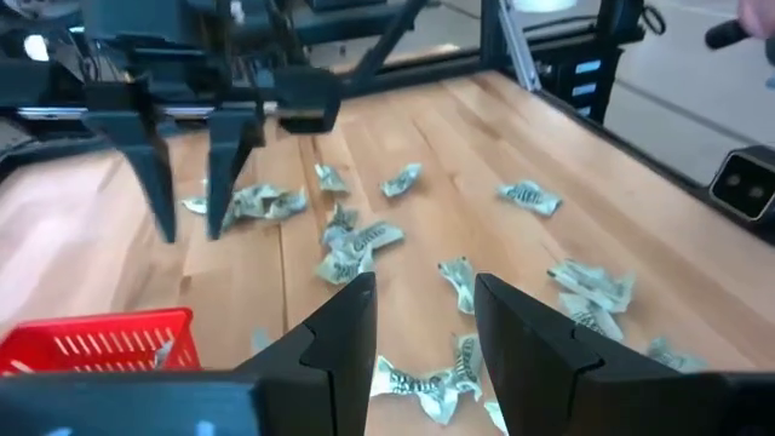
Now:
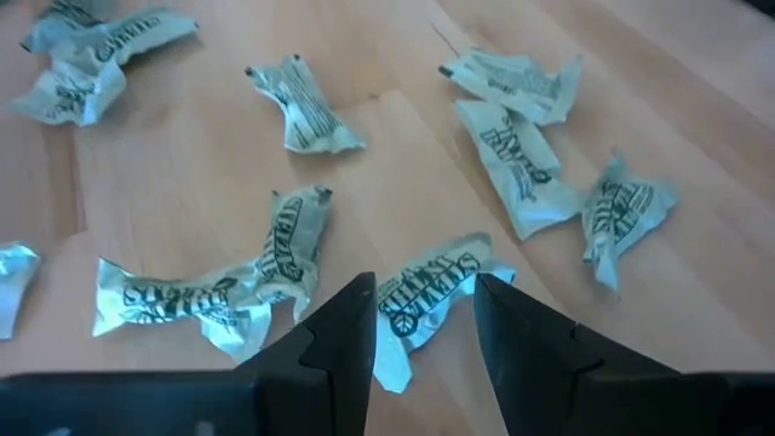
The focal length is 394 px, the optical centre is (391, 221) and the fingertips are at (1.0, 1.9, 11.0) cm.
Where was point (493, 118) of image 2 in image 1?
[580, 305]
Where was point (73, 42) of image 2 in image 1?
[341, 240]
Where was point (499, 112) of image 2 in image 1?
[584, 301]
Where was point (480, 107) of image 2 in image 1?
[573, 298]
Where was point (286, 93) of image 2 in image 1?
[460, 279]
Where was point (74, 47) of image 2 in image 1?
[342, 242]
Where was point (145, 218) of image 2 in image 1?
[386, 339]
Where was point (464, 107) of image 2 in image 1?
[563, 297]
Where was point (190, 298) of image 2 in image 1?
[420, 383]
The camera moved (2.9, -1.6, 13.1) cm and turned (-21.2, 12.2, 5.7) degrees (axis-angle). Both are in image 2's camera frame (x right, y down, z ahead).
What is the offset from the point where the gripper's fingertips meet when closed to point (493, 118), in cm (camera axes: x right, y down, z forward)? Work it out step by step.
Match in image 1: (580, 305)
Lens distortion: small, but the point shifts too little to triangulate reliably
Depth by eye ≈ 15.1 cm
Right of the camera = (x - centre x) × depth / focal length = (493 - 391) × 15.1 / 394 = 3.9 cm
Down from the camera = (y - centre y) × depth / focal length = (118 - 221) × 15.1 / 394 = -3.9 cm
Offset = (right, down, depth) - fingertips = (3.9, -3.9, 15.1) - (1.0, 1.9, 11.0) = (2.9, -5.8, 4.1) cm
If I closed now, would that point be between the fingertips? no
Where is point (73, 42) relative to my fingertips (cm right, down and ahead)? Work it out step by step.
Match in image 1: (341, 240)
Lens distortion: small
With the camera's turn undone = (341, 240) rotated by (21.2, -12.2, -5.7) degrees = (241, 96)
Parallax in x = 241 - 73 = 168 px
Pixels from centre = 241 - 391 = -150 px
Depth = (focal length × move right - pixels from centre × move ahead) / parallax = (394 × 2.9 - (-150) × 13.1) / 168 = (1142.6 - (-1965)) / 168 = 3107.6 / 168 = 18.5 cm
Right of the camera ≈ -15.1 cm
Down from the camera ≈ -8.5 cm
Offset = (right, down, depth) - fingertips = (-15.1, -8.5, 18.5) - (1.0, 1.9, 11.0) = (-16.1, -10.4, 7.5) cm
If I closed now, would that point be between the fingertips? no
